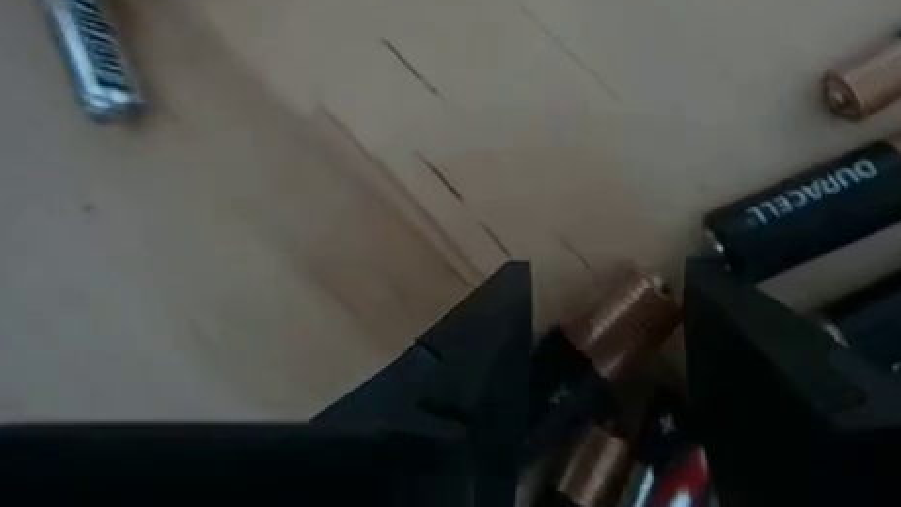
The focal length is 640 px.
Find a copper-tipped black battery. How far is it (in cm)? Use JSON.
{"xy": [588, 353], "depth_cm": 10.7}
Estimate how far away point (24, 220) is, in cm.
12.0
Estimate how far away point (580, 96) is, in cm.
11.6
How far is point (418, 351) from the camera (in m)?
0.07
